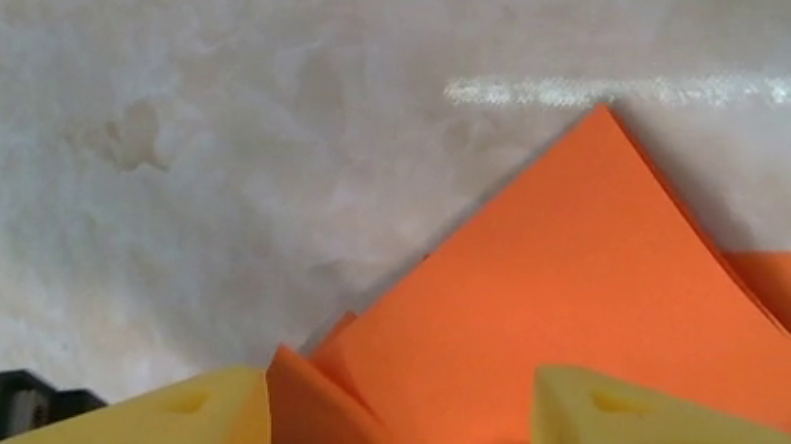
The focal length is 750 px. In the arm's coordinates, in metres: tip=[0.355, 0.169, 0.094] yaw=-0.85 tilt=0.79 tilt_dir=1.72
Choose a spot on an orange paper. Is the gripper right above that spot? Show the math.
Orange paper: pixel (583, 270)
Going straight down, the gripper lands at: (653, 268)
Gap right in the image ≈ -0.017 m
Gap up in the image ≈ -0.003 m
Image right, in the arm's axes = (cos(yaw), sin(yaw)) = (cos(-0.85), sin(-0.85)) = (0.660, -0.751)
Image up, in the arm's axes = (-sin(yaw), cos(yaw)) = (0.751, 0.660)
Move = gap right × image right + gap up × image up = -0.017 × (0.660, -0.751) + (-0.003) × (0.751, 0.660) = (-0.013, 0.011) m
Target = tip + move = (0.355, 0.169) + (-0.013, 0.011) = (0.342, 0.180) m
Distance to move = √((-0.013)² + 0.011²) = 0.017 m
Lined up (within 0.02 m)? 0.017 < 0.02, so yes
